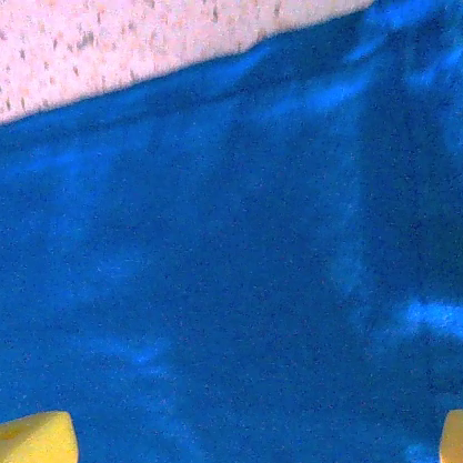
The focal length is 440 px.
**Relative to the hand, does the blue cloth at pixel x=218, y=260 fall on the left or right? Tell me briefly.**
Left, no doubt.

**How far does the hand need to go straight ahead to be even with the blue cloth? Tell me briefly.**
Around 2.8 inches forward.

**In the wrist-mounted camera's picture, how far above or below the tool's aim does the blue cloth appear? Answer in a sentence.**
The blue cloth is 0.3 inches up.

